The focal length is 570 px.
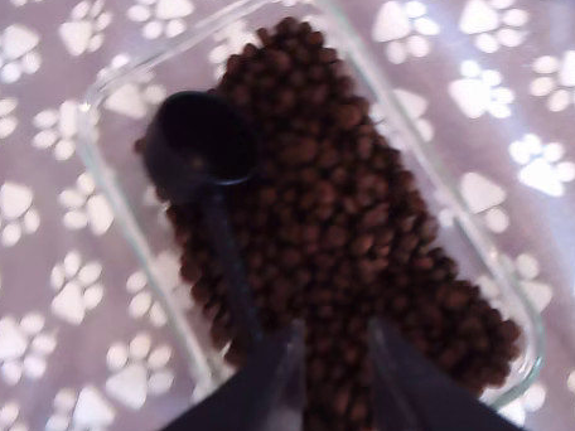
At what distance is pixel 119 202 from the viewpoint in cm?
29.2

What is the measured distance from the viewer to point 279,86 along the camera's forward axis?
248mm

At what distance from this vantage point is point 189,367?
273 millimetres

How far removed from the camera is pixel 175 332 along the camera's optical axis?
0.906ft

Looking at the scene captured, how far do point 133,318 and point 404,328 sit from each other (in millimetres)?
132

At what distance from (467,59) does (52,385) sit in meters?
0.255

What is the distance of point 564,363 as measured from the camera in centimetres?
24.9

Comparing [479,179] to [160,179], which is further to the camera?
[479,179]

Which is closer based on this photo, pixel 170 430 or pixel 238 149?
pixel 170 430

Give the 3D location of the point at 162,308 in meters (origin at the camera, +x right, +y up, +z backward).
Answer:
(-0.060, -0.045, -0.279)

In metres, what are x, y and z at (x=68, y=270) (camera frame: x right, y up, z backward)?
(-0.108, -0.027, -0.289)

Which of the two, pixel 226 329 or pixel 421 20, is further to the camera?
pixel 421 20

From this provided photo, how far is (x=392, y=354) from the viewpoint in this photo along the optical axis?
10.9 centimetres

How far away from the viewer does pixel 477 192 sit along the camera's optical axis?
0.268 m

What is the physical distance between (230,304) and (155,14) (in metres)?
0.173

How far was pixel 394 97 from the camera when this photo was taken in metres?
0.284

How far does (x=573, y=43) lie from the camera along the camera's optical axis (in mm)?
277

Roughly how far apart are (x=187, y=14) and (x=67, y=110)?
8.1cm

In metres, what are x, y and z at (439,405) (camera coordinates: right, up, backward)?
(0.024, -0.030, -0.089)

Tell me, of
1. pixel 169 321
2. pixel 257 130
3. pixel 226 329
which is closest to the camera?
pixel 226 329

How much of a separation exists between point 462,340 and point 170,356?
0.137 metres

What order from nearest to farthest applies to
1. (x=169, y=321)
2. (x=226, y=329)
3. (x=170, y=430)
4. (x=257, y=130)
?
(x=170, y=430)
(x=226, y=329)
(x=257, y=130)
(x=169, y=321)

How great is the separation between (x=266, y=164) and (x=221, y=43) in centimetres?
9.2
